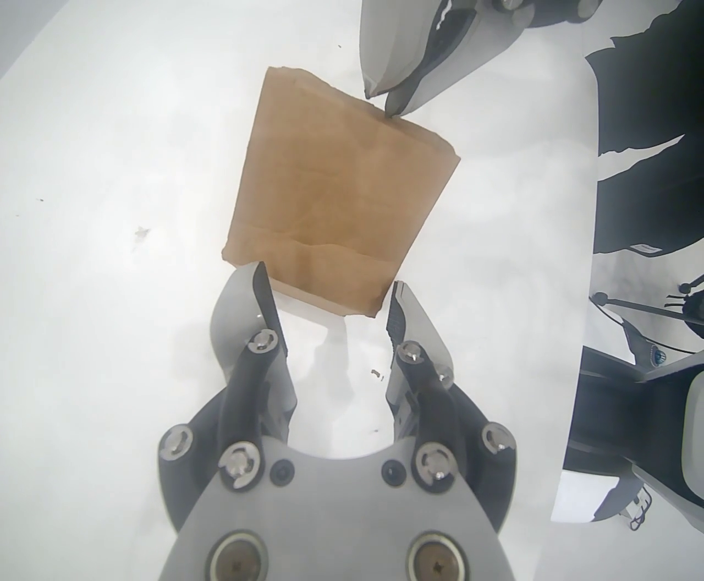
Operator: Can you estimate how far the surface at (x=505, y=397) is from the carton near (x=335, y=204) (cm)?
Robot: 23.5 cm
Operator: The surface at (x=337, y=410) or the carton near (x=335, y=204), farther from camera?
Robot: The surface at (x=337, y=410)
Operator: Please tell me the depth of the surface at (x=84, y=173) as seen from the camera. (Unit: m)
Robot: 0.187 m
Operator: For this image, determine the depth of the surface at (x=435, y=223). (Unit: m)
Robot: 0.245 m
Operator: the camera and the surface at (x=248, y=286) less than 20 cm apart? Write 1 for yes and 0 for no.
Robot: 1
